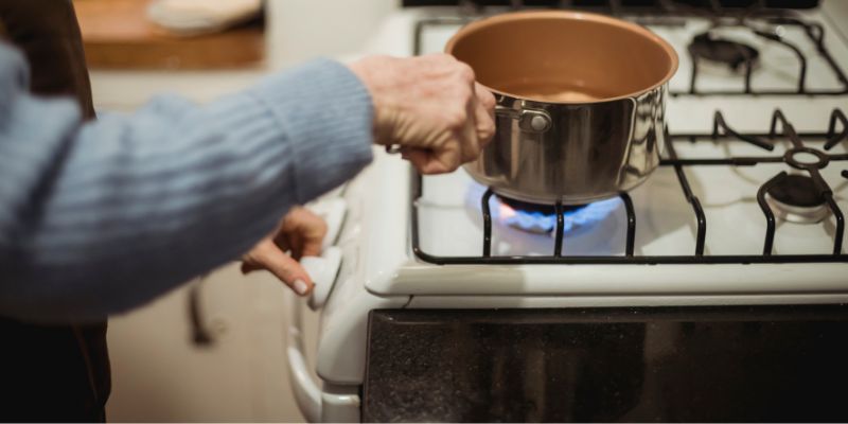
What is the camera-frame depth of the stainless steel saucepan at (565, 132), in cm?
71.7
